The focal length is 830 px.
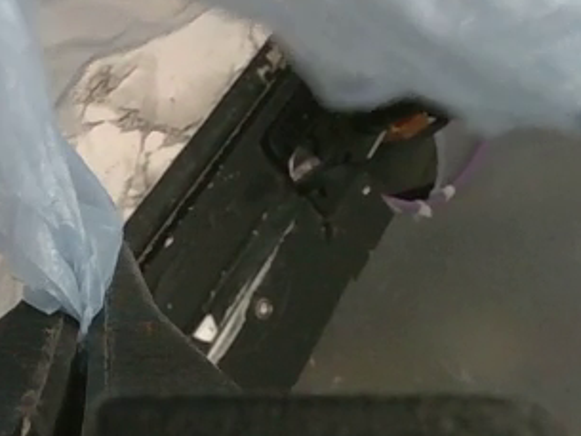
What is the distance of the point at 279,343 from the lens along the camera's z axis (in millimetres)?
510

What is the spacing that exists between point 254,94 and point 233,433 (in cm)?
50.9

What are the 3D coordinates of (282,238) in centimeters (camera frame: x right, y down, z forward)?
(-0.6, 1.3, 52.7)

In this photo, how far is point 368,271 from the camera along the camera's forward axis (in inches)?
22.79

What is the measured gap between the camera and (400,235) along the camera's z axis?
60.9cm

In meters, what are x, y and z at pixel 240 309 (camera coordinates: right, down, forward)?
(-0.031, 0.053, 0.495)

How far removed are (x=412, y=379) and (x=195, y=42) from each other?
0.271m

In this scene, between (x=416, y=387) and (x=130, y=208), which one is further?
(x=416, y=387)

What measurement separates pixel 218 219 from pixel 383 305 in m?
0.148

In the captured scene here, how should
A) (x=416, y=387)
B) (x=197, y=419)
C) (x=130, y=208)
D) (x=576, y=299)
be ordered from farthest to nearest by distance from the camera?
(x=576, y=299) → (x=416, y=387) → (x=130, y=208) → (x=197, y=419)

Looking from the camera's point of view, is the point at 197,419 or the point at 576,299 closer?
the point at 197,419

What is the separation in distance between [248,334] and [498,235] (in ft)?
0.903

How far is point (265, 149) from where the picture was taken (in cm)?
53.1

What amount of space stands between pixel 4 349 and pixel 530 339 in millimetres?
648

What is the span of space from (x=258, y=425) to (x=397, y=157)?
1.926ft

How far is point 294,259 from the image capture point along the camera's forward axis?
1.739ft

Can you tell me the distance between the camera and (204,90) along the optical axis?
19.93 inches

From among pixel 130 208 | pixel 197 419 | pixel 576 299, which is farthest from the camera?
pixel 576 299

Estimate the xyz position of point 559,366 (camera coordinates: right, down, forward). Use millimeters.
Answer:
(209, 117, 718)

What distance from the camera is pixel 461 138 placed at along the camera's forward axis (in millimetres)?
680

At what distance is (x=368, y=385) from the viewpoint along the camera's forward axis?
56.1 centimetres

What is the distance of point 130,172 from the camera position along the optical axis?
0.458 m
